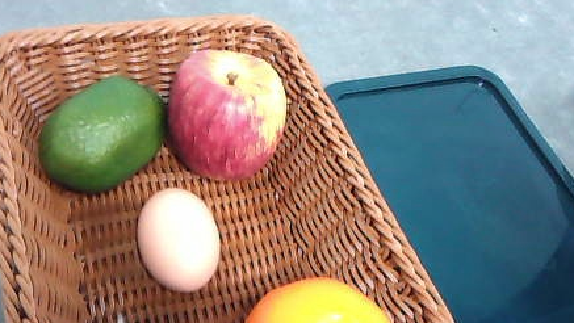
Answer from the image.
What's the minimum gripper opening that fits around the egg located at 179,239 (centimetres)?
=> About 4.3 cm across.
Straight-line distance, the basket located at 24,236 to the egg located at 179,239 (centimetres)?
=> About 7.5 cm, straight-line.
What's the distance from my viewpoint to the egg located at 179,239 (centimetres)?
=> Depth: 30.8 cm.
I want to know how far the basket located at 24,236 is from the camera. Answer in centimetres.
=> Around 28.0 cm.
